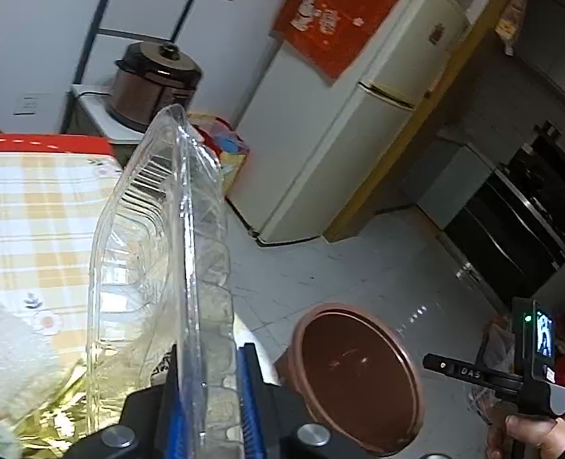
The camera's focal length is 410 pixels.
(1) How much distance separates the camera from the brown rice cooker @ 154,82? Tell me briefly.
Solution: About 1.14 metres.
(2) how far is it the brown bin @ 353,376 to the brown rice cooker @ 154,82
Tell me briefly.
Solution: About 0.97 metres apart.
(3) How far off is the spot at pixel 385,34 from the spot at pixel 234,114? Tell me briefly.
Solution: Approximately 0.92 metres.
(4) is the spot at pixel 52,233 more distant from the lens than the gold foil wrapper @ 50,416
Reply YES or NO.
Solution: YES
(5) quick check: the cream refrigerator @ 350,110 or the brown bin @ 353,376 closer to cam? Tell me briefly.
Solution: The brown bin, it seems.
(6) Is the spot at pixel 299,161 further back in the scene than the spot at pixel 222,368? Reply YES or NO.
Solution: YES
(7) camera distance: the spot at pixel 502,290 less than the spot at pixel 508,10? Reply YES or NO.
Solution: NO
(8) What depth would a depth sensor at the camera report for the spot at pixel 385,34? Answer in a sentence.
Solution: I'd estimate 1.36 metres.
